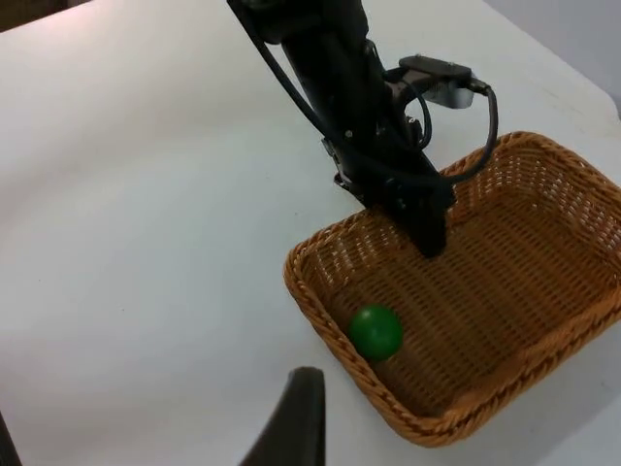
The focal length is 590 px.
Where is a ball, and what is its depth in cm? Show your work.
Location: (374, 333)
Endpoints: (361, 308), (392, 355)
Size in the image = sqrt((392 - 361)**2 + (355 - 308)**2) = 56 px
Actual size ~ 4.4 cm
Depth = focal length * actual size / size in the image = 590 * 4.4 / 56 = 46.4 cm
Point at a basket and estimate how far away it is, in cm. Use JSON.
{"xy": [543, 291], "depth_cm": 53.0}
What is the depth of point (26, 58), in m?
0.699
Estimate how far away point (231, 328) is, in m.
0.512
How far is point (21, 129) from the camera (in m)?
0.636
